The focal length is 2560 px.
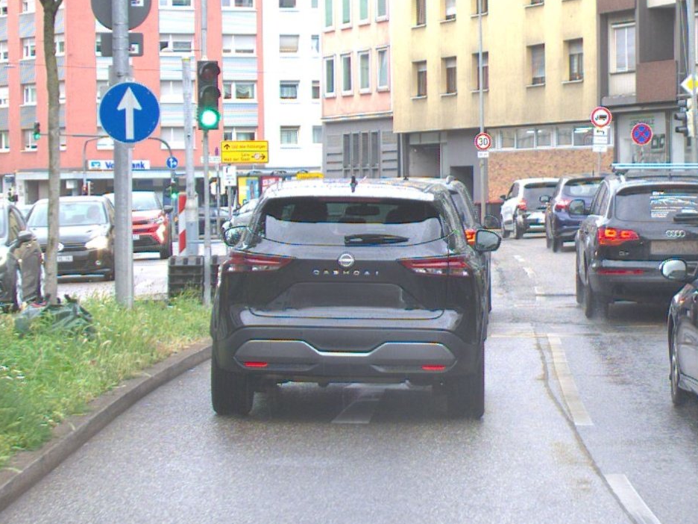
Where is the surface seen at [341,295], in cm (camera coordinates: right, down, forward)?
(-5, 21, 1618)

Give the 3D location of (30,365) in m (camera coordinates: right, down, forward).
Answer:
(-2.10, 0.68, 16.92)

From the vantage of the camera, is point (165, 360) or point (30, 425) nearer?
point (30, 425)

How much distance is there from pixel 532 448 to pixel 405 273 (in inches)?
60.5

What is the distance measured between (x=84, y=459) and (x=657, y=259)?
15396mm

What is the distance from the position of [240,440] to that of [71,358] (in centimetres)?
286

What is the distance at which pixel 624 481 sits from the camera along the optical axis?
13.6 metres

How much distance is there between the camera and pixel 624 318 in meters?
29.2

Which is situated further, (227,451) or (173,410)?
(173,410)

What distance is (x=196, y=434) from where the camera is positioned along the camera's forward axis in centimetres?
1594

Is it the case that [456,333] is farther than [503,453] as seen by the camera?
Yes

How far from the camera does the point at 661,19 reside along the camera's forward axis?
7867 centimetres

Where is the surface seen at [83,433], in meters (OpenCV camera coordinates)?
(-1.52, 0.98, 14.76)

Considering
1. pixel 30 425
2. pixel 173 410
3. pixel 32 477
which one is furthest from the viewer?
pixel 173 410

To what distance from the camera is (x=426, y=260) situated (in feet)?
53.3

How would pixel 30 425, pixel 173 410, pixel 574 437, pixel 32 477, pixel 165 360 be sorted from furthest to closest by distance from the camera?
pixel 165 360, pixel 173 410, pixel 574 437, pixel 30 425, pixel 32 477

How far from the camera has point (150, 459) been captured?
14.6 meters

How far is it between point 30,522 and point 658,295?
58.1 feet

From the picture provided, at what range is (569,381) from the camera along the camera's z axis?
20.8 metres

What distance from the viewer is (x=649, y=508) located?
12.5 meters

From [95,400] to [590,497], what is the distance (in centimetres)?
455

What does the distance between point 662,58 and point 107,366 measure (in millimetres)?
61851

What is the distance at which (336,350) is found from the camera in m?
16.1
